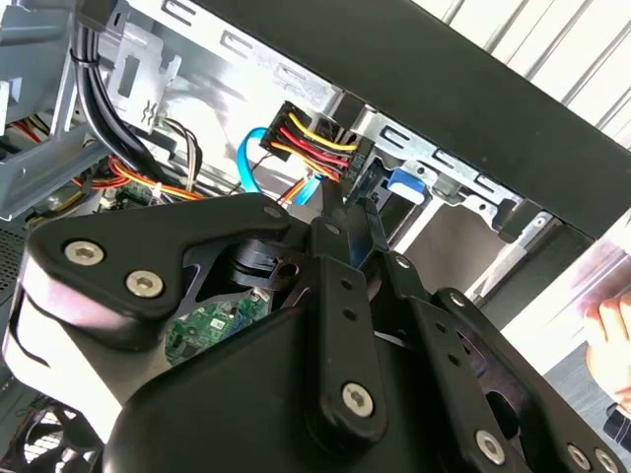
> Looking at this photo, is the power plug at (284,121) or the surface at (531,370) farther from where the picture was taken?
the power plug at (284,121)
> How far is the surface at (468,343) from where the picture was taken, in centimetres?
approximately 10.8 cm
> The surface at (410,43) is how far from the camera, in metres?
approximately 0.135 m
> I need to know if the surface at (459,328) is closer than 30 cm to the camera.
yes
